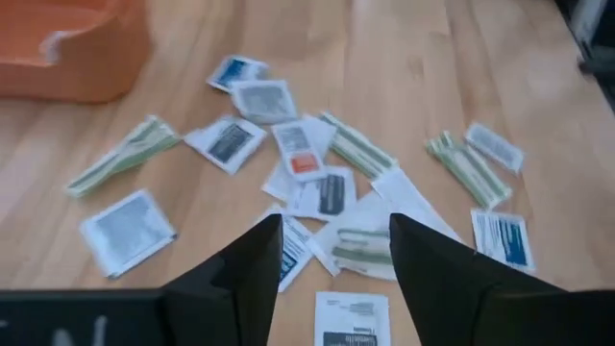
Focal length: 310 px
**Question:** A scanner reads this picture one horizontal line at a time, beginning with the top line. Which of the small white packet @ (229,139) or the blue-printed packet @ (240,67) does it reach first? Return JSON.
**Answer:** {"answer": "the blue-printed packet"}

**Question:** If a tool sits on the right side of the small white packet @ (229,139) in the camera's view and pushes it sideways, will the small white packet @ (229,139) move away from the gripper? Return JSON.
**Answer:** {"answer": "yes"}

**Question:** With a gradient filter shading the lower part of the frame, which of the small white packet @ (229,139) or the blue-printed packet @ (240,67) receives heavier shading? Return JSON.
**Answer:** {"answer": "the small white packet"}

